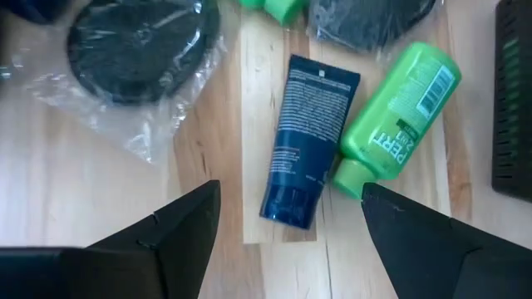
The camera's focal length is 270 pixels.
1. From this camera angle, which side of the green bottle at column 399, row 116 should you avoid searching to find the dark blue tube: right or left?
right
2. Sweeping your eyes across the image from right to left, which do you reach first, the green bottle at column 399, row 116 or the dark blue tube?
the green bottle
